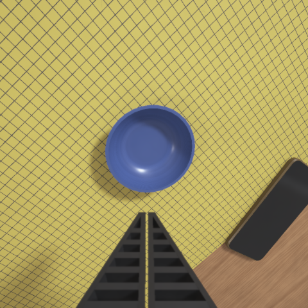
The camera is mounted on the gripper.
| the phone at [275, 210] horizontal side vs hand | right |
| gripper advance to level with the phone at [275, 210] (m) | 0.11 |
